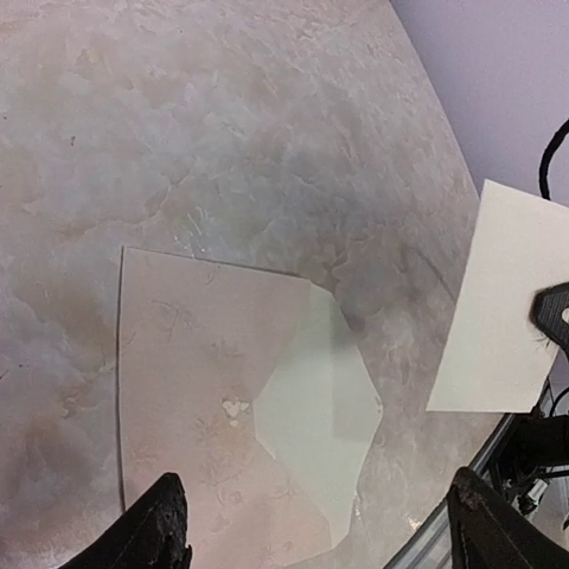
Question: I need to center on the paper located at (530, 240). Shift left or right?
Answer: Right.

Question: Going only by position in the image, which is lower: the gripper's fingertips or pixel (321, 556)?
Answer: Pixel (321, 556).

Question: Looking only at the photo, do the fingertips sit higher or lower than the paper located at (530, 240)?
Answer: Lower.

